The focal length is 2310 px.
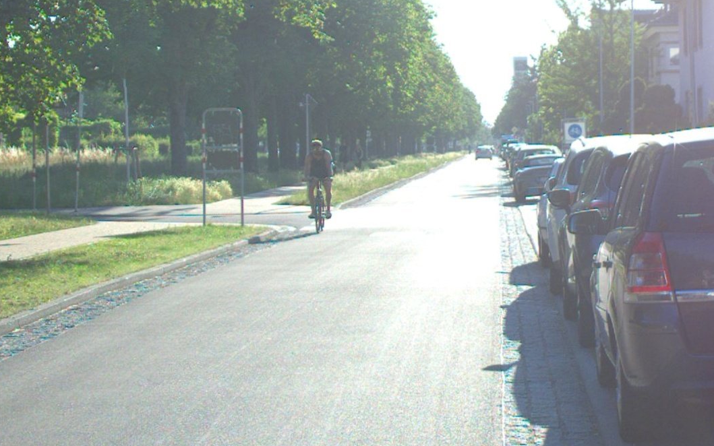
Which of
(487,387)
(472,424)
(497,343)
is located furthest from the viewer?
(497,343)

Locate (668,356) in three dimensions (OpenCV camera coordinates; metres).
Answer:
(1.52, 0.65, 11.28)

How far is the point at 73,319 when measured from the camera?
72.1ft

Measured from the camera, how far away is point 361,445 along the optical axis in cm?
1238

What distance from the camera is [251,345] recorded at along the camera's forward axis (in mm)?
18140

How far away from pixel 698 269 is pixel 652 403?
0.87 meters

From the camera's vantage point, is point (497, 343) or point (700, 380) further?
point (497, 343)

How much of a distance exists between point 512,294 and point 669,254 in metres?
12.6

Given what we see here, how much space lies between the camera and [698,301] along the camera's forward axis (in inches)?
445

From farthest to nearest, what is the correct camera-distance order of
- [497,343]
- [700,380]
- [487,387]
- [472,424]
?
[497,343]
[487,387]
[472,424]
[700,380]

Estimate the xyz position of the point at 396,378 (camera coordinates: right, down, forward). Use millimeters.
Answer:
(266, 1049, 15668)

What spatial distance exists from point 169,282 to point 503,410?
45.7 feet

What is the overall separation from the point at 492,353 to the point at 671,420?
5805 millimetres

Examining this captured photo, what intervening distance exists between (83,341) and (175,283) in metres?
7.54

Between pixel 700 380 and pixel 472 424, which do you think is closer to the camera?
pixel 700 380

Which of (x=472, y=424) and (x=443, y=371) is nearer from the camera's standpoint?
(x=472, y=424)

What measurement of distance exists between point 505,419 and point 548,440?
0.92 metres

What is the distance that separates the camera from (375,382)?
1557 cm

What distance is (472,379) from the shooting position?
51.5 feet

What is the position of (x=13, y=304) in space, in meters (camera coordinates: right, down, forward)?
(-3.33, 0.78, 22.45)

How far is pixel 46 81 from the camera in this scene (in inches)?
1743

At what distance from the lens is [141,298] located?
24.7 m

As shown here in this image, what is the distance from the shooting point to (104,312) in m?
22.7
